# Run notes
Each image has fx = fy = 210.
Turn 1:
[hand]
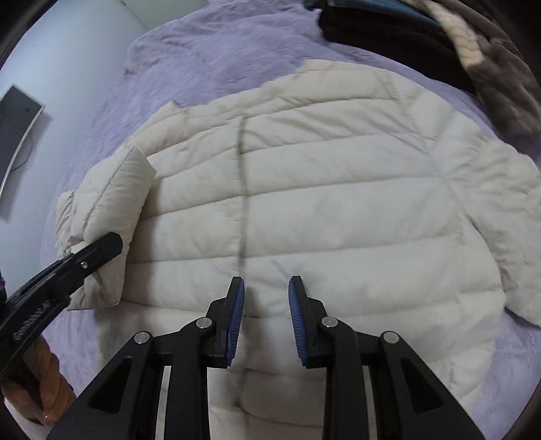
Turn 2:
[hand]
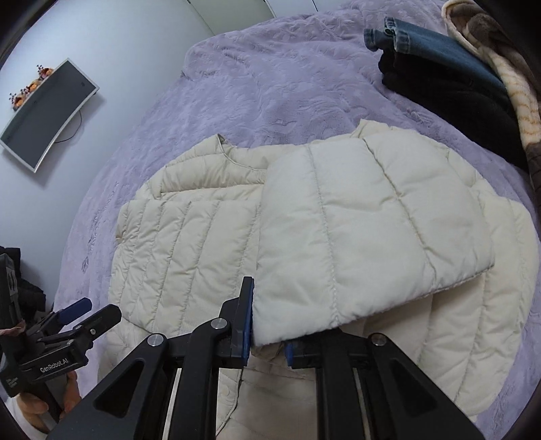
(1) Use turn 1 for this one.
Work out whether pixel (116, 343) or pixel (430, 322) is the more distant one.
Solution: pixel (116, 343)
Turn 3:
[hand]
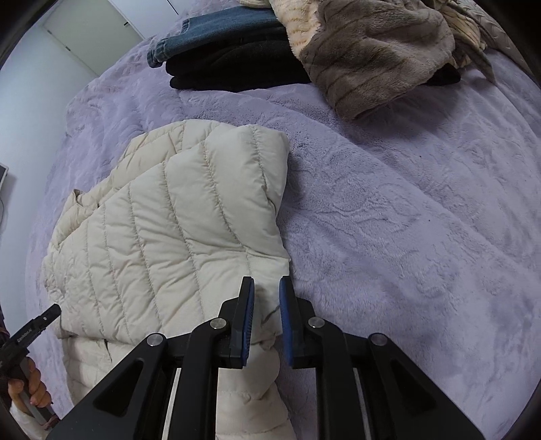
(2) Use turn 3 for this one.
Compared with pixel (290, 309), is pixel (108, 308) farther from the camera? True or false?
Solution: true
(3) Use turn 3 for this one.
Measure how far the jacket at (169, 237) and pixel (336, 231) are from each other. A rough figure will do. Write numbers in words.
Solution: one hundred eighteen millimetres
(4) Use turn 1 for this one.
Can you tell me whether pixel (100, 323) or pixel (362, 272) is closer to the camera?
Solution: pixel (362, 272)
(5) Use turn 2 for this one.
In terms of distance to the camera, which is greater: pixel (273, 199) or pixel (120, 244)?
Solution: pixel (120, 244)
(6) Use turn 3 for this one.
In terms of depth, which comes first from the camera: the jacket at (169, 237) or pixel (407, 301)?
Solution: pixel (407, 301)
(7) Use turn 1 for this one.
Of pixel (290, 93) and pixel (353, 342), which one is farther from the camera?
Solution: pixel (290, 93)
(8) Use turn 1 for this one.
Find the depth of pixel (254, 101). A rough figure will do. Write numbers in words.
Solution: one hundred seventy-nine millimetres
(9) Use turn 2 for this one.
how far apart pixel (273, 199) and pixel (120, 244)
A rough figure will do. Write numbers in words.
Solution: two hundred thirty-seven millimetres
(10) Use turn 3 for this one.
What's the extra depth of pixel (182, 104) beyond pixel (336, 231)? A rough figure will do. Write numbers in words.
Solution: one hundred two millimetres
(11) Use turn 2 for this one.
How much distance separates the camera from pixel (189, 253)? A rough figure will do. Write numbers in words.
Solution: one hundred seventy millimetres
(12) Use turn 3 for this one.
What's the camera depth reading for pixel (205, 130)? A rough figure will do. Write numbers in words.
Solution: one hundred eighty-one millimetres
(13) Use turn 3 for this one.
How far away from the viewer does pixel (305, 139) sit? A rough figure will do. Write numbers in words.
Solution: one hundred sixty-one millimetres
